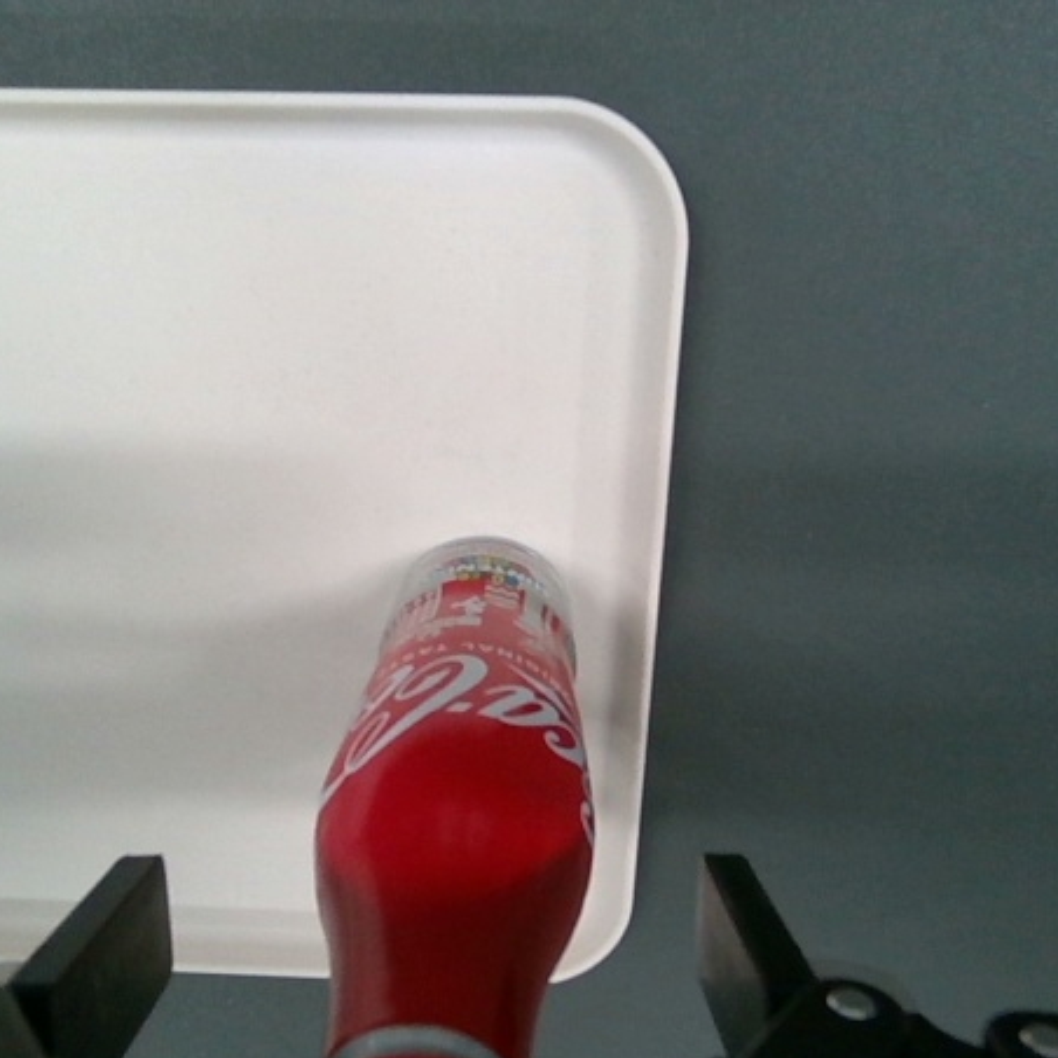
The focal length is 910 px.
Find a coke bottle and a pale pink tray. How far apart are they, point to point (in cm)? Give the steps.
Coke bottle: pixel (459, 773), depth ≈ 14.7 cm
Pale pink tray: pixel (73, 469), depth ≈ 26.0 cm
Difference across the image ≈ 13.0 cm
Depth difference = 26.0 - 14.7 = 11.3 cm
Straight-line distance = √(difference across the image² + depth difference²) = √(13.0² + 11.3²) = 17.2 cm
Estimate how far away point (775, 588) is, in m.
0.27
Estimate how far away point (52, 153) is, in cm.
23.4
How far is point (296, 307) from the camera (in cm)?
24.5
